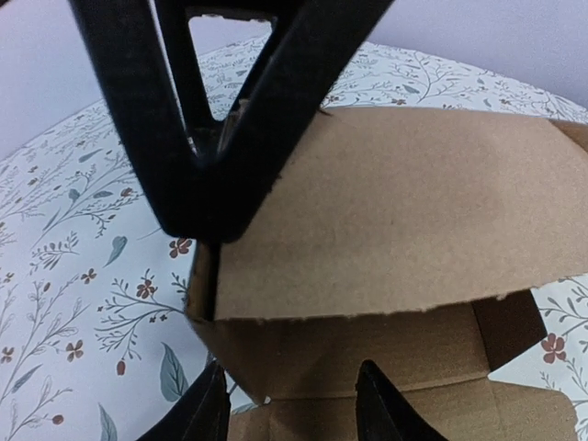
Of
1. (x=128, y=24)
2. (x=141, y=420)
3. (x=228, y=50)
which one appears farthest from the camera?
(x=228, y=50)

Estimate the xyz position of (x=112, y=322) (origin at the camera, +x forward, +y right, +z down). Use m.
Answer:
(0.152, -0.102, 0.061)

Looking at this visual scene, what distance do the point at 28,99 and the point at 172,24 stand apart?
47.0cm

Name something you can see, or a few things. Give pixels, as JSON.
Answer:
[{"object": "paper box", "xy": [395, 211]}]

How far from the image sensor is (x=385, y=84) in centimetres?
37.1

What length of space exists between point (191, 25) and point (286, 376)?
2.093ft

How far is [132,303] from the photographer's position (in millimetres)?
161

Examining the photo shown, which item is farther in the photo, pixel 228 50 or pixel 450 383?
pixel 228 50

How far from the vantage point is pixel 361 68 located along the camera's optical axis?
1.388 feet

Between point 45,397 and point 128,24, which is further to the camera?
point 45,397

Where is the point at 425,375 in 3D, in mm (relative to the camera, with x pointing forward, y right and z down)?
(119, 60, 71)

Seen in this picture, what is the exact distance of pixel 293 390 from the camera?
12.2 centimetres

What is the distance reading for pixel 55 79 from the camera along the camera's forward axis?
14.92 inches

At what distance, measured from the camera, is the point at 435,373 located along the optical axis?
4.68 inches

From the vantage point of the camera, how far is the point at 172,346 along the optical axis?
14.1 centimetres

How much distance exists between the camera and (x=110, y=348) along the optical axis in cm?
14.0

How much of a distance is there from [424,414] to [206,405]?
9.4 cm

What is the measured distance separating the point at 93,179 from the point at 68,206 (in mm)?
39
